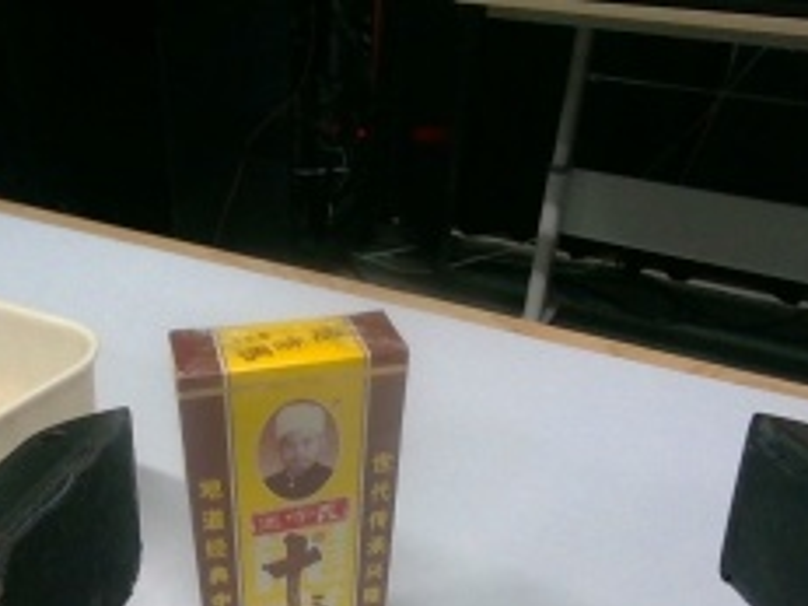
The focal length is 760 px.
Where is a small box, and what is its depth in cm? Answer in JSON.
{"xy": [292, 383], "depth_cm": 18.9}
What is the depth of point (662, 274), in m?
2.061
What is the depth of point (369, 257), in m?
2.039
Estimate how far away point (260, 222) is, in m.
1.793
